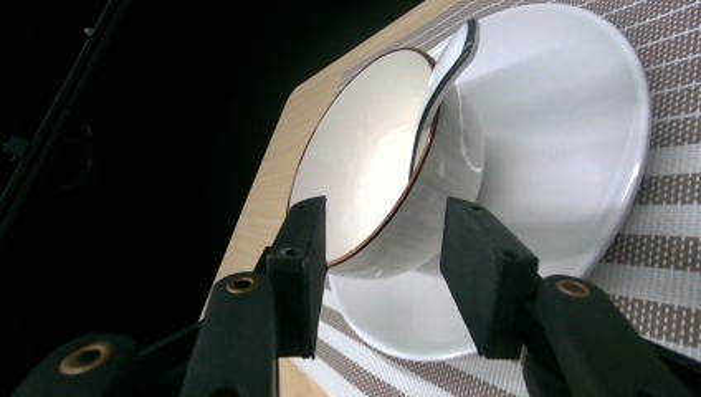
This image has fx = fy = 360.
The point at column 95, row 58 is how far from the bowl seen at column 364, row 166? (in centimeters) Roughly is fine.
Measured in 3D, the distance from the bowl seen at column 364, row 166 to the point at column 95, row 58 is 97 centimeters.

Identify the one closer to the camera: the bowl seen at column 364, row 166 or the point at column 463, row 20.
In this photo, of the bowl seen at column 364, row 166 and the point at column 463, row 20, the one closer to the camera is the bowl seen at column 364, row 166.

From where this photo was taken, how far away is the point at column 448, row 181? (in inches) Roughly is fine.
From the lens, the point at column 448, row 181 is about 5 inches away.

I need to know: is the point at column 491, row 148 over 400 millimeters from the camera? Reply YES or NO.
NO

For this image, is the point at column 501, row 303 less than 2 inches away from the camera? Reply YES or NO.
NO

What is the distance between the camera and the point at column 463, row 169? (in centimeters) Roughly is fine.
Along the camera's viewing axis, the point at column 463, row 169 is 14 centimeters out.

